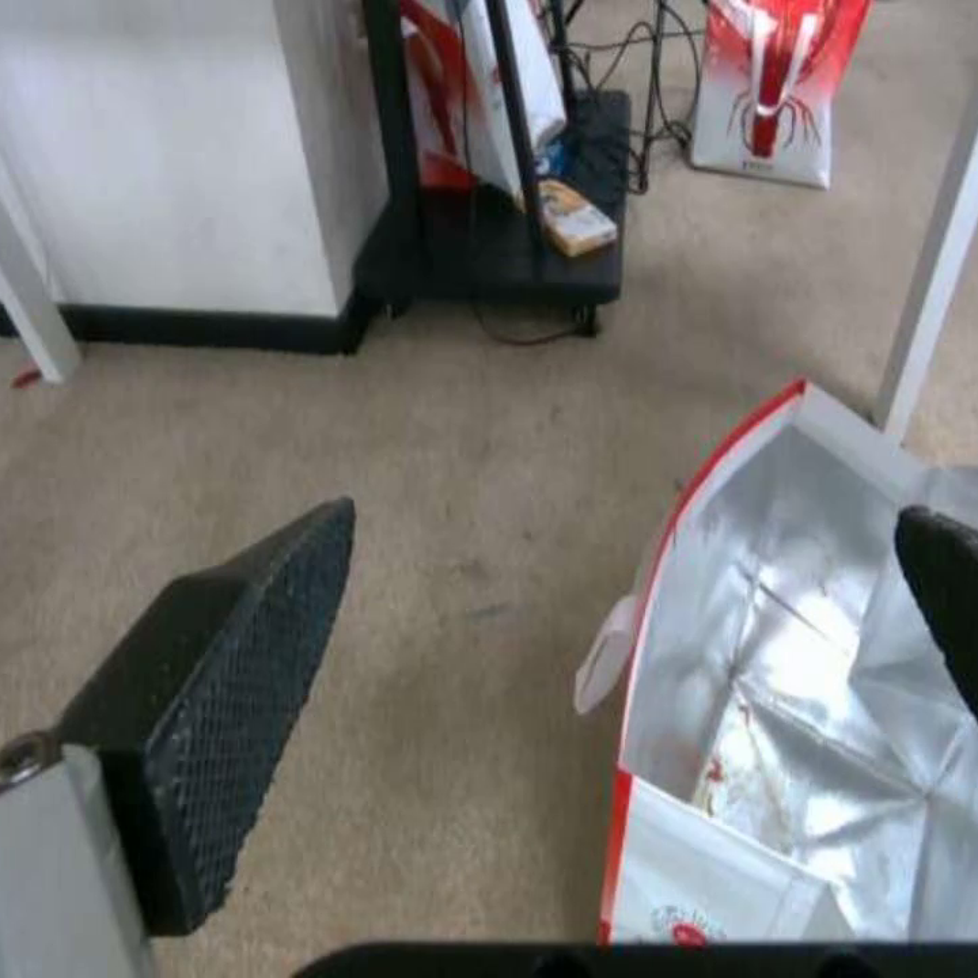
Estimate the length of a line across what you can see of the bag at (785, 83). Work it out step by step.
Physical span ≈ 25.2 cm
Edge pixels: (704, 70), (834, 92)
Apparent span = √((834 − 704)² + (92 − 70)²) = 132 px
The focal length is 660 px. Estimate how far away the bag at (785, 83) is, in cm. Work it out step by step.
Depth = focal length × physical span / apparent span = 660 × 25.2 / 132 = 126.0 cm
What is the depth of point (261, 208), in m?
0.91
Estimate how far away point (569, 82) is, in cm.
138.2
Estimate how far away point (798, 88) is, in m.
1.27
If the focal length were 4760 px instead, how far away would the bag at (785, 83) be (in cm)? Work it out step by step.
Depth = focal length × physical span / apparent span = 4760 × 25.2 / 132 = 908.7 cm
